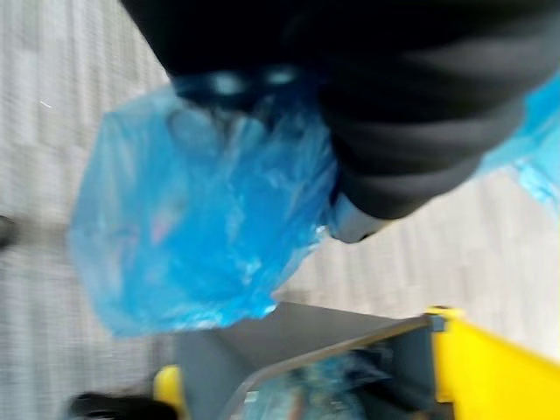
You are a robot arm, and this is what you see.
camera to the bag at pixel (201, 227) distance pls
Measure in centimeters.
8.0
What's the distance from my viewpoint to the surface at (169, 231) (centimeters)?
8.0
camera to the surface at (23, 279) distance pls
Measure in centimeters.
43.8
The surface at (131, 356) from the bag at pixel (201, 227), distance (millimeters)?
558
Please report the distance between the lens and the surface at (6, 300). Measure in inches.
16.6
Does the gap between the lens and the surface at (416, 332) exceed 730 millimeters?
no
